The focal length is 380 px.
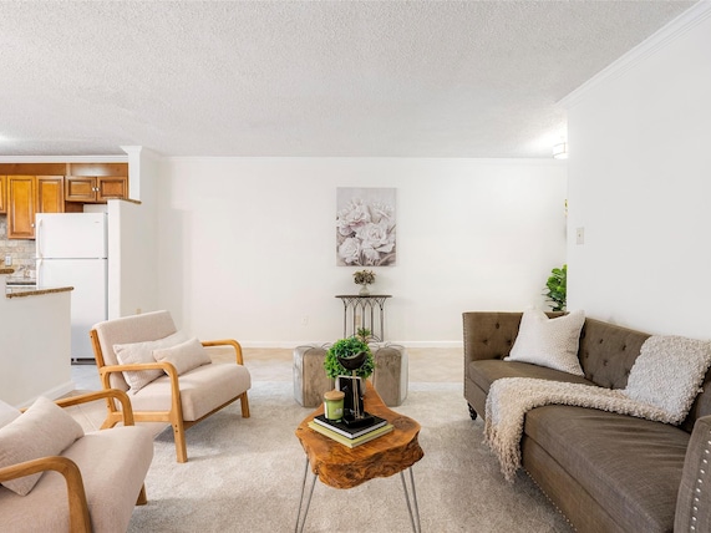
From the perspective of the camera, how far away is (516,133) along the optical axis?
4.26 meters

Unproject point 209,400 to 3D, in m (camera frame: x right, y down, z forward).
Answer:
(-0.93, 0.86, 2.44)

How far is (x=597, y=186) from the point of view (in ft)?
9.88

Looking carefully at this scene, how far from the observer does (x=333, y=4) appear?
207 cm

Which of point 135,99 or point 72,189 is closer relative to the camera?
point 135,99

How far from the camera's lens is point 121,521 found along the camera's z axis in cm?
131

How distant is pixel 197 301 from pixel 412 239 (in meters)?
3.14

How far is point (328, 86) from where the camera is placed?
307 cm

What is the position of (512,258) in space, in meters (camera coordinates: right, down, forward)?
(2.20, -0.11, 5.39)

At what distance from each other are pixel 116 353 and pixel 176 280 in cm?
309

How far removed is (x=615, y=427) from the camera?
1649 mm

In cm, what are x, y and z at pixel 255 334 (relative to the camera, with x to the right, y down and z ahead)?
(-140, 95, 535)

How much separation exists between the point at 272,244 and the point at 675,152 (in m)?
4.34

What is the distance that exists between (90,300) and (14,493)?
3.81m

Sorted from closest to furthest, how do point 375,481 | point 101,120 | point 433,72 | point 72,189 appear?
point 375,481 < point 433,72 < point 101,120 < point 72,189

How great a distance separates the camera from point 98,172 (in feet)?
16.8

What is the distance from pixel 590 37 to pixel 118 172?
5.39 meters

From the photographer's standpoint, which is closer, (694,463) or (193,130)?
(694,463)

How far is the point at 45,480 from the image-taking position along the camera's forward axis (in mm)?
1350

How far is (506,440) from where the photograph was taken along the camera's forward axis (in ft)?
6.50

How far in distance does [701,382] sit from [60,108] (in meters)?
5.07

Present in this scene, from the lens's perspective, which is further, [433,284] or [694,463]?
[433,284]

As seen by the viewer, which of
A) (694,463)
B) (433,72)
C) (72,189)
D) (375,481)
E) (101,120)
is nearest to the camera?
(694,463)
